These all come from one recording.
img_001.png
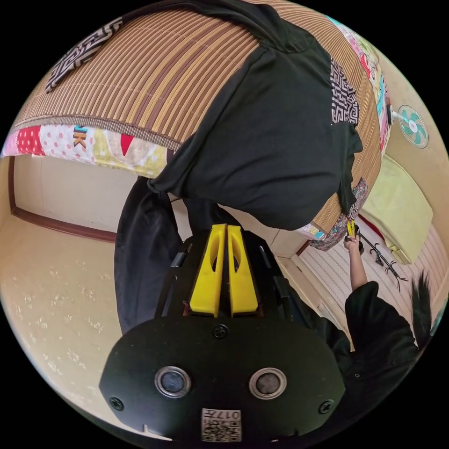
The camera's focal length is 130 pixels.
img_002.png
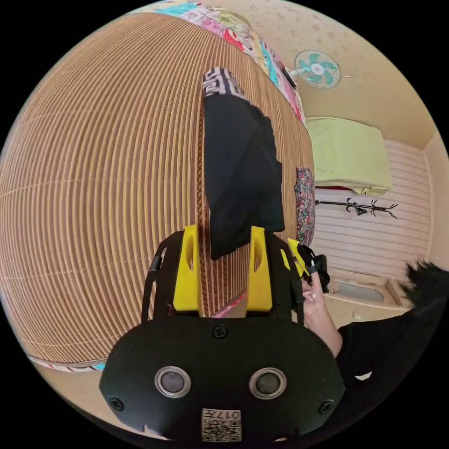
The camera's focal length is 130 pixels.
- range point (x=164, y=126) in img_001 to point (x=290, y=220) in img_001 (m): 0.403
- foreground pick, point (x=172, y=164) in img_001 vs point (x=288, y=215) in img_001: point (x=172, y=164) in img_001
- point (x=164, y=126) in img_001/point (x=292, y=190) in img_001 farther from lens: point (x=292, y=190) in img_001
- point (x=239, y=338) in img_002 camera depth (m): 0.043
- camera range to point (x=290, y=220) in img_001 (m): 0.390
